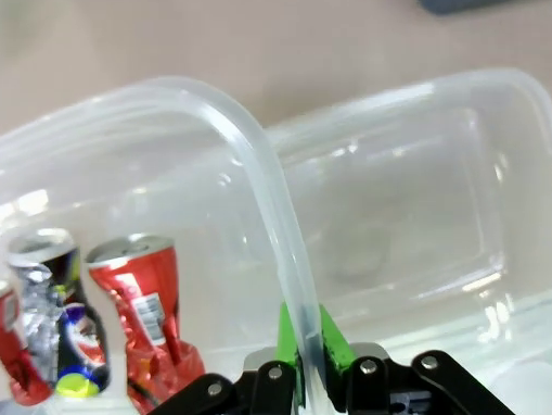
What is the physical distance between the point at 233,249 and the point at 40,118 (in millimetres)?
264

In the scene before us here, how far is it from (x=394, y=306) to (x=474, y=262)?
3.50 inches

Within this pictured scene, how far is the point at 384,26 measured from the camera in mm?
308

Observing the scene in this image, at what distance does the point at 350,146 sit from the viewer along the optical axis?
0.334m

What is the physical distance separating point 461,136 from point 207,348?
31.9 centimetres

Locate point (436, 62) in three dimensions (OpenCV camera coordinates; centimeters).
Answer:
(13.7, -12.8, 30.7)

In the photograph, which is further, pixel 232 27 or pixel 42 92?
pixel 42 92

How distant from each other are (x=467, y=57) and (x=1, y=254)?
0.561 meters

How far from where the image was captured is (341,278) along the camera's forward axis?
36.0 cm

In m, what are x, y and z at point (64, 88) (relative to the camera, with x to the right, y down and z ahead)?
(-0.225, -0.129, 0.365)

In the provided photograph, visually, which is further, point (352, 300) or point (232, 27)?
point (352, 300)

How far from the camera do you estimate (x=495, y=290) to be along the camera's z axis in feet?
1.111

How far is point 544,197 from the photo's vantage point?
0.313 m

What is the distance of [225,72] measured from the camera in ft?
1.108

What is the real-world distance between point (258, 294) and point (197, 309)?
0.065 m

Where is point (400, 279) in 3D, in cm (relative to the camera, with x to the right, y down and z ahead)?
(11.7, 6.7, 35.1)

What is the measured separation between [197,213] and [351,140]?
0.150 metres

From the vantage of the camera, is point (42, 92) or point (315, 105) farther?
point (42, 92)

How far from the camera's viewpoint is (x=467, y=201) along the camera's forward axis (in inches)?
12.87

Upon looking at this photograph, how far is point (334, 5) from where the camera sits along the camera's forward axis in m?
0.311

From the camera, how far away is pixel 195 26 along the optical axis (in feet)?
1.091
